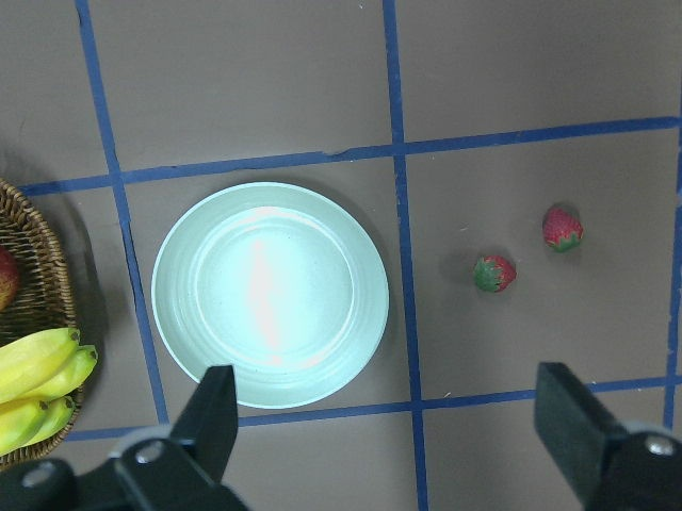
Query: Does the pale mint-green plate @ (271,286) appear on the right-hand side relative to the gripper?
A) No B) Yes
Result: A)
Query: The pale mint-green plate @ (271,286): how far in front of the fingers, along the direction the hand points?
A) 97.9 cm B) 26.9 cm C) 41.3 cm D) 63.6 cm
Result: B)
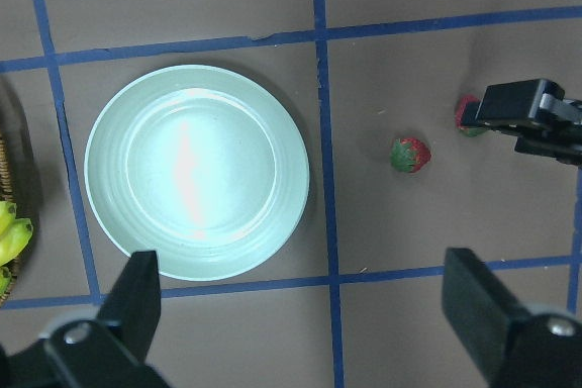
Query: Does the plate @ (196,174) appear on the right-hand side relative to the gripper?
A) No B) Yes
Result: A)
Query: The plate @ (196,174): how far in front of the fingers, along the direction the hand points?
A) 27.0 cm B) 49.5 cm
Result: A)
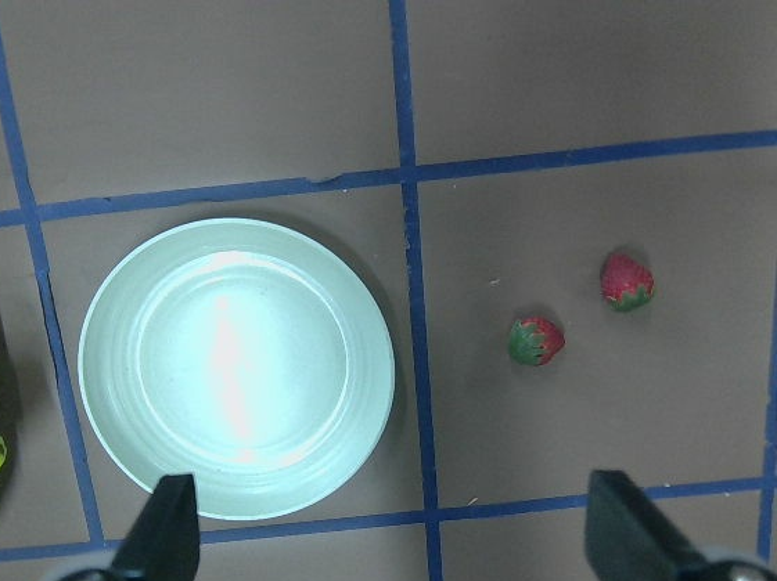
Query: Does the pale mint-green plate @ (237,367) appear on the right-hand side relative to the gripper?
A) Yes B) No
Result: B)
Query: The pale mint-green plate @ (237,367): how far in front of the fingers, along the direction the hand points?
A) 26.1 cm B) 14.5 cm
Result: A)
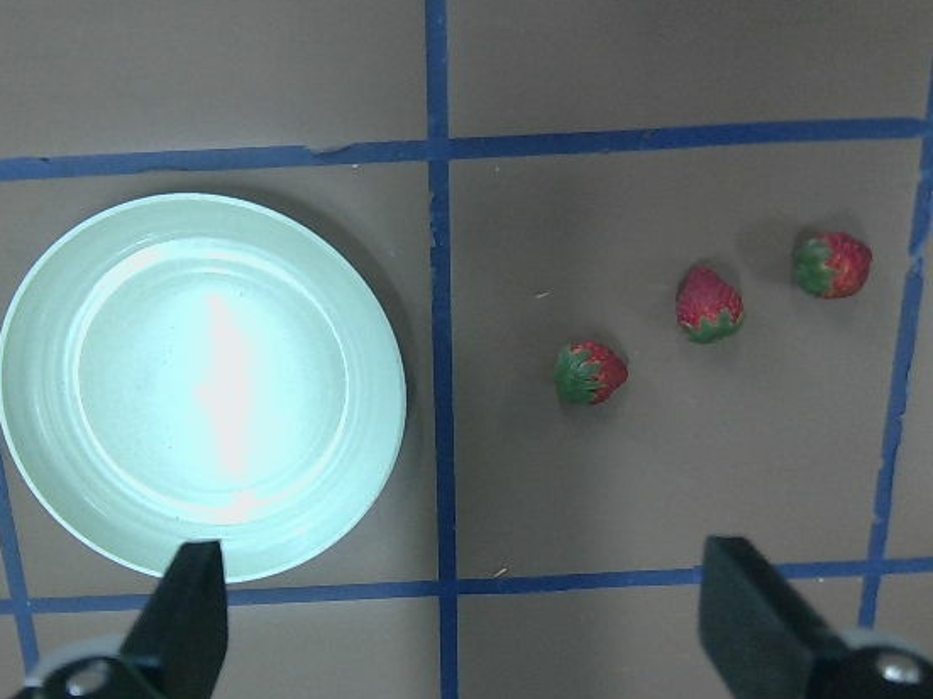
Query: Does the plate @ (200,385) appear on the right-hand side relative to the gripper?
A) No B) Yes
Result: A)
Query: The plate @ (200,385): how far in front of the fingers, along the direction the hand points?
A) 24.0 cm B) 14.8 cm C) 9.1 cm D) 5.6 cm
Result: A)
